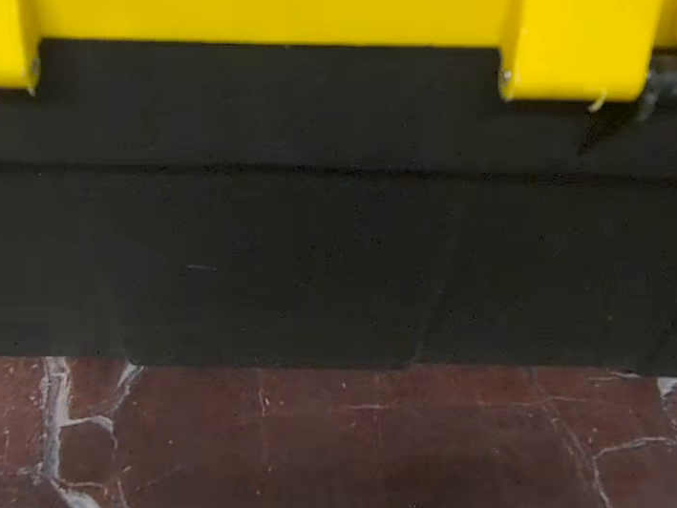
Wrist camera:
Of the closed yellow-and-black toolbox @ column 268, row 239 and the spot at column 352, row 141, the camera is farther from the closed yellow-and-black toolbox @ column 268, row 239.
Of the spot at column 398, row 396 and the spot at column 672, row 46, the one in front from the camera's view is the spot at column 672, row 46.
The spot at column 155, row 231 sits 16.2 cm from the camera.
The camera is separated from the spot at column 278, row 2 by 10.4 cm.
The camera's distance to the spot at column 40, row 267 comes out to 17.1 cm.
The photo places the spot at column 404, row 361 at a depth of 22.1 cm.
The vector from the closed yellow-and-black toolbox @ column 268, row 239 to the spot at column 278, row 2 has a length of 7.3 cm.
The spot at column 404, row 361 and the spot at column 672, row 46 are 13.2 cm apart.
